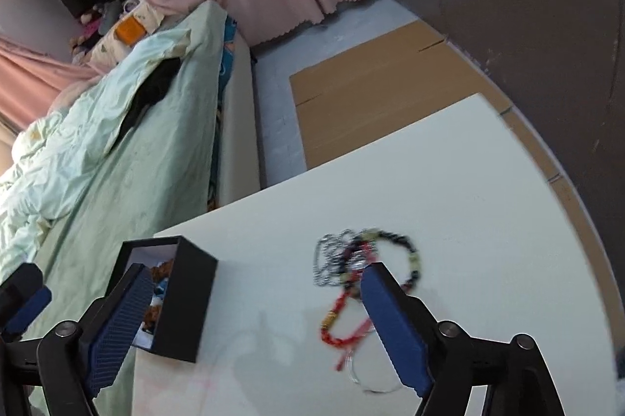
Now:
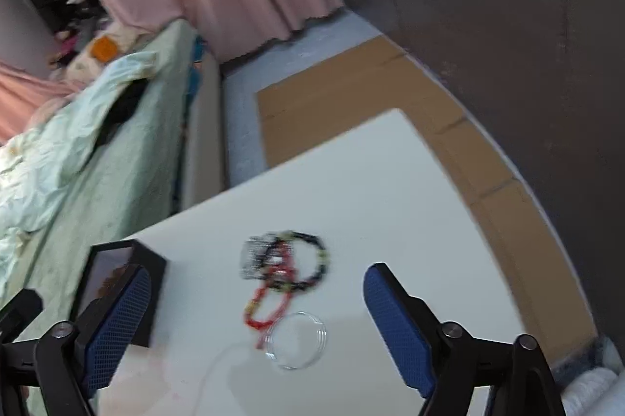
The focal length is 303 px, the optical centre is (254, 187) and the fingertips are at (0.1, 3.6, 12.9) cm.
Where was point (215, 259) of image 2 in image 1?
[274, 261]
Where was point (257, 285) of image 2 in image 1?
[336, 294]
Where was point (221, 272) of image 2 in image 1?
[283, 277]
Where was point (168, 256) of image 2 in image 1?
[217, 255]
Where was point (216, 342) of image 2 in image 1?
[282, 361]
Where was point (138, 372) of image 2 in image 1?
[182, 390]
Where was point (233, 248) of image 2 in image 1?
[300, 248]
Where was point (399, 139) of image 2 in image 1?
[484, 126]
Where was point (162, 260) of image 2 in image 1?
[211, 260]
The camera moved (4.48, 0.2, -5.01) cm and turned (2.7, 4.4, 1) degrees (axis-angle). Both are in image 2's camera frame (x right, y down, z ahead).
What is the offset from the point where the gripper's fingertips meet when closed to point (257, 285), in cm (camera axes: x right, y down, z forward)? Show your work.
Match in image 1: (336, 294)
Lens distortion: too large to triangulate
Estimated depth: about 27.6 cm
Right of the camera: about 0.2 cm
Down from the camera: about 9.3 cm
Offset = (right, down, depth) - fingertips = (0.2, 9.3, 27.6) - (0.1, 3.6, 12.9) = (0.1, 5.7, 14.7) cm
If I closed now, would that point be between the fingertips? no
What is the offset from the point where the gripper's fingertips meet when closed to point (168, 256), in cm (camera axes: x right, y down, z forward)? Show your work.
Match in image 1: (217, 255)
Lens distortion: too large to triangulate
Estimated depth: about 36.2 cm
Right of the camera: about -10.8 cm
Down from the camera: about 8.7 cm
Offset = (right, down, depth) - fingertips = (-10.8, 8.7, 36.2) - (0.1, 3.6, 12.9) = (-10.9, 5.1, 23.3) cm
If I closed now, would that point be between the fingertips? no
